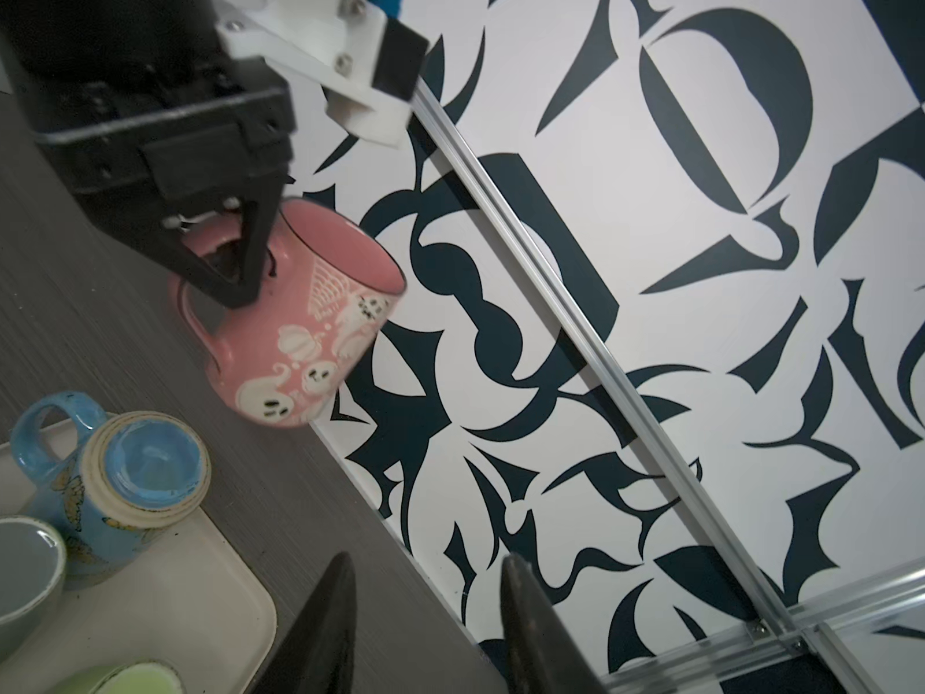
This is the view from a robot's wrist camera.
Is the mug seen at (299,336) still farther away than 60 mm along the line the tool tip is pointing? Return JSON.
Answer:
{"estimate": true}
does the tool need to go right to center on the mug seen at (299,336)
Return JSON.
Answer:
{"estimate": false}
